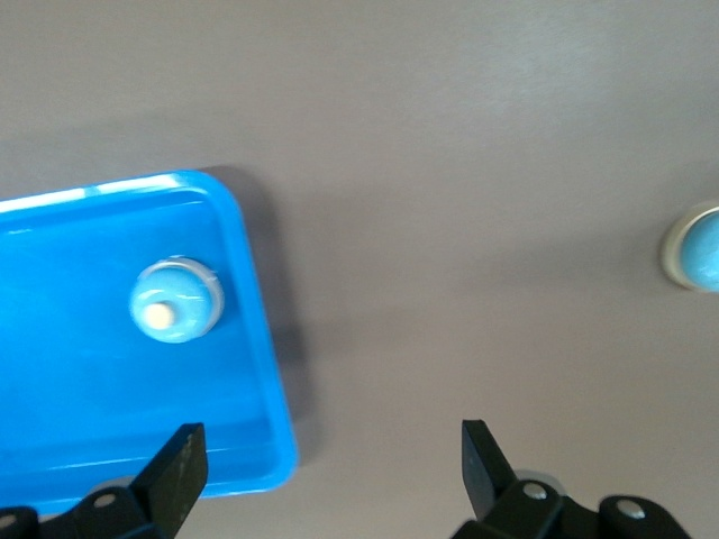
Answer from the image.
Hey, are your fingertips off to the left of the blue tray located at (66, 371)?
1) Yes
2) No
2
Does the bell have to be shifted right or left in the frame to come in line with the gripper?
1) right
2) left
1
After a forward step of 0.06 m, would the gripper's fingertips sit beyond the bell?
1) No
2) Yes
1
